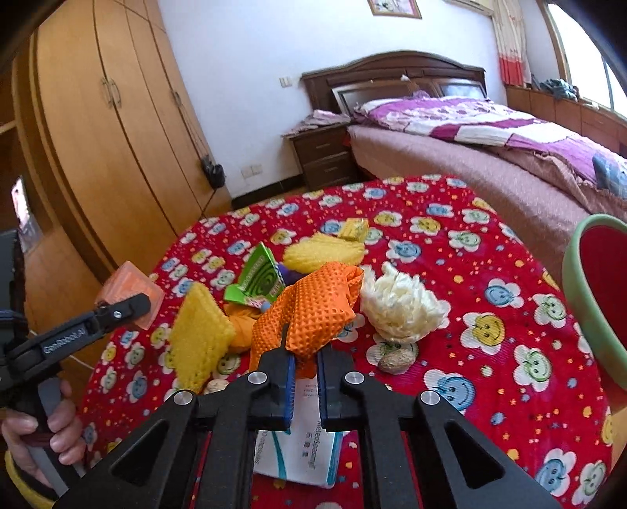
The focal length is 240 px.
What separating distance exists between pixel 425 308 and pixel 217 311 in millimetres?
157

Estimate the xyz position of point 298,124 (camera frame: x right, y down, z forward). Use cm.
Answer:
(-7.9, -115.5, 170.4)

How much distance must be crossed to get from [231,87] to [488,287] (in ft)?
6.883

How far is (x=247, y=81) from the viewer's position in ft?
4.792

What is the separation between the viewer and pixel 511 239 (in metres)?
0.197

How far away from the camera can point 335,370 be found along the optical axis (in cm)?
8.5

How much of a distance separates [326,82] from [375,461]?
217.1 centimetres

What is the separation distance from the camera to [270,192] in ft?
6.721

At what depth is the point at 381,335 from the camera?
17.3cm

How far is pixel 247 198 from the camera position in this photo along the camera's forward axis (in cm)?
204.6

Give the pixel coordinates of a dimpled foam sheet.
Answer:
[310,309]

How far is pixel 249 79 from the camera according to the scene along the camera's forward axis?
145.8cm

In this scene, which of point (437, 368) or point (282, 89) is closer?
point (437, 368)

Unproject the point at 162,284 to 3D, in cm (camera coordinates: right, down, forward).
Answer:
(-23.7, 2.7, 34.2)

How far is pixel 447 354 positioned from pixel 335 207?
0.277m

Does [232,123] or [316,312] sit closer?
[316,312]

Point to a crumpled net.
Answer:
(396,309)

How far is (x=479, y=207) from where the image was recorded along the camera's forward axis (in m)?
0.259

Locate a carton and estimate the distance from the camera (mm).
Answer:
[257, 280], 243 mm

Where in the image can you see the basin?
(576, 298)

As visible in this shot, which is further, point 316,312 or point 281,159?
point 281,159
